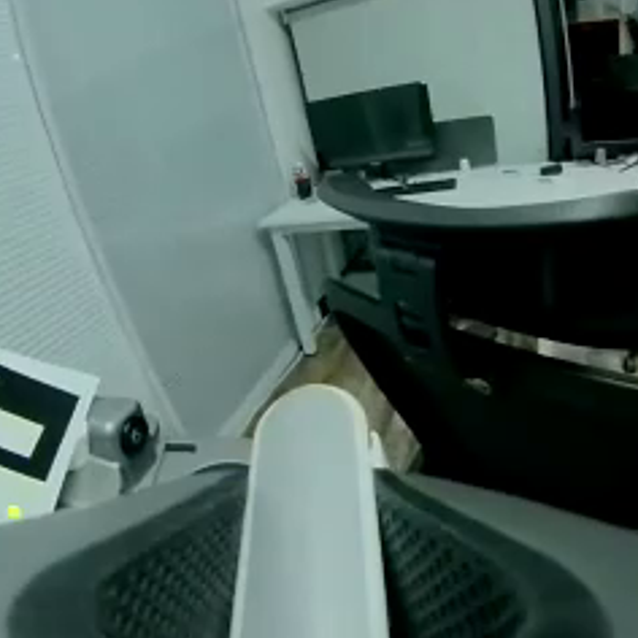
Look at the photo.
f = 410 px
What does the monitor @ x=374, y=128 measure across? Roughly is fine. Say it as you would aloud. One foot.
